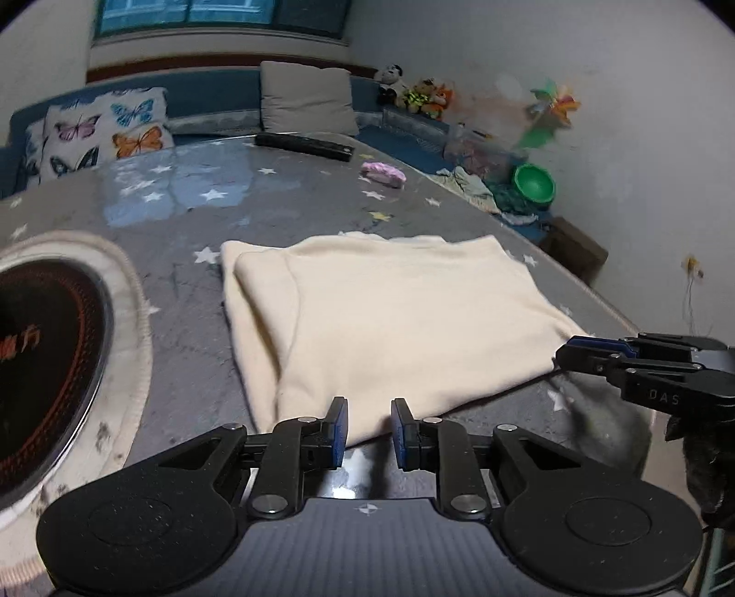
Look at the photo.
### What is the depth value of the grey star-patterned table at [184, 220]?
around 28.5 cm

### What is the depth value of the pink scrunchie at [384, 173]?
around 44.4 cm

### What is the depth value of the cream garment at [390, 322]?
around 20.6 cm

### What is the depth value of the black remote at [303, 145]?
around 47.9 cm

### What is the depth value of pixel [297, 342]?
around 17.3 cm

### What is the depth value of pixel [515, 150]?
around 153.3 cm

